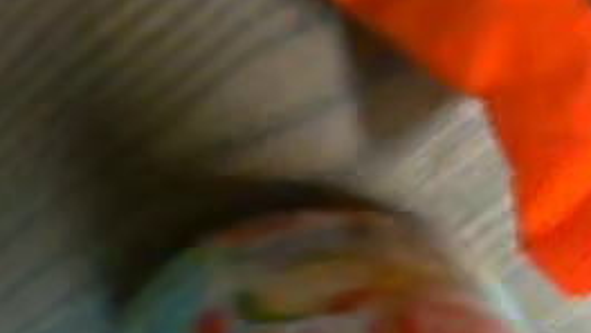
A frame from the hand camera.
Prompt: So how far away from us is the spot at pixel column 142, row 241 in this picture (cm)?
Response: It's about 11 cm away.

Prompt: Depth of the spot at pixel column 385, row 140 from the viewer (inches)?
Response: Looks like 4 in.

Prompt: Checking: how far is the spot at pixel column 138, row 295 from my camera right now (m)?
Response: That's 0.11 m.

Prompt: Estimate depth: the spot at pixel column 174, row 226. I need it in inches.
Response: About 4 in from the camera.

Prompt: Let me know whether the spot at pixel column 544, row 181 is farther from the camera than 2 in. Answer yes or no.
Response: Yes

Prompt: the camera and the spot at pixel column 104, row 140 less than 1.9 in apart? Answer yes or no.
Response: No

